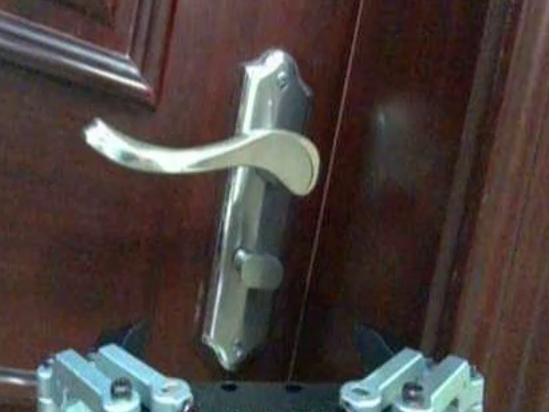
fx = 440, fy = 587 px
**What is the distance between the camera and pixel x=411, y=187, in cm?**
23.5

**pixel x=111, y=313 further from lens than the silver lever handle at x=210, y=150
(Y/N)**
Y.

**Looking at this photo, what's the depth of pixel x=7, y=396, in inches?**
9.3

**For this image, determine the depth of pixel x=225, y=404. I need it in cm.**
13.0

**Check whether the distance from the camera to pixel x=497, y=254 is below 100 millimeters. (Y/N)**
N.

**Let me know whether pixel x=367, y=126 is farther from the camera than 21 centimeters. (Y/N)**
Y.

